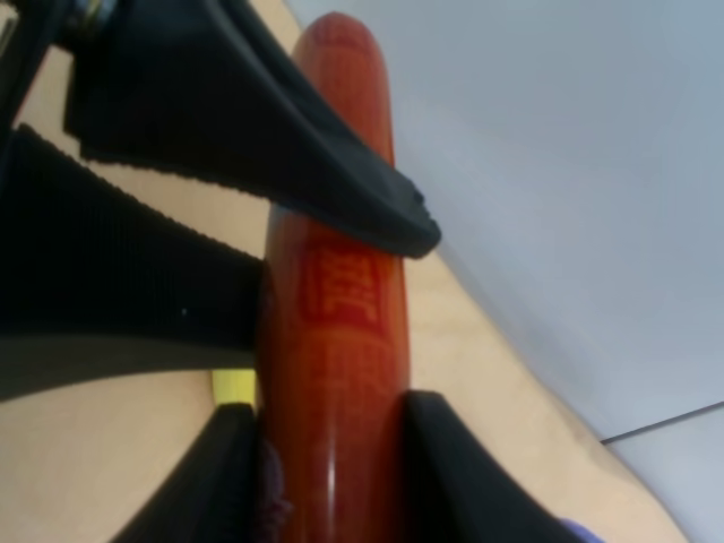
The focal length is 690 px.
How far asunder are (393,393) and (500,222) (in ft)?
1.171

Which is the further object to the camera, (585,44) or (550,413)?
(550,413)

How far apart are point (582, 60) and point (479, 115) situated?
0.271 ft

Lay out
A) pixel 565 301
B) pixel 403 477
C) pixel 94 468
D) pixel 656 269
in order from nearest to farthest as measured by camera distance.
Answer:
1. pixel 403 477
2. pixel 94 468
3. pixel 656 269
4. pixel 565 301

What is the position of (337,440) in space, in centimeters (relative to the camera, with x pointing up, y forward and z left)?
(-2.3, 10.2, 0.5)

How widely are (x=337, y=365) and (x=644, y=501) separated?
1.353 feet

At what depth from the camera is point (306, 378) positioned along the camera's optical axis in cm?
10.8

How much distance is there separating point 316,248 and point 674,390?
36.5cm

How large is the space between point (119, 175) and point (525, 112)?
0.766ft

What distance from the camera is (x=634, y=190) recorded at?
0.366 m

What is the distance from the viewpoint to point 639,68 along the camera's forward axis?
0.326 meters

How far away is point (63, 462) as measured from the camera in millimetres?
330

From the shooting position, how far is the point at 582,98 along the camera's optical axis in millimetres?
358

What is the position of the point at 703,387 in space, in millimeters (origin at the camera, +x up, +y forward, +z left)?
(-59, 406, -194)

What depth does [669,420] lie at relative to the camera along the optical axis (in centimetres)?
43.5

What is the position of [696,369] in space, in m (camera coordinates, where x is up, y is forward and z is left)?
(-0.048, 0.402, -0.188)

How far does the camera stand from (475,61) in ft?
1.300

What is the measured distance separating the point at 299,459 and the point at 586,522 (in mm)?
378

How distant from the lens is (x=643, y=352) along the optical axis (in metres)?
0.421

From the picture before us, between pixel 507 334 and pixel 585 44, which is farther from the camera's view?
pixel 507 334

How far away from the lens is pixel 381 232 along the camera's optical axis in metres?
0.116

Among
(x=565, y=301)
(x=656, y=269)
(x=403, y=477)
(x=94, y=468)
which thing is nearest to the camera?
(x=403, y=477)

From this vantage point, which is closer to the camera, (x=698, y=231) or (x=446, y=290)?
(x=698, y=231)
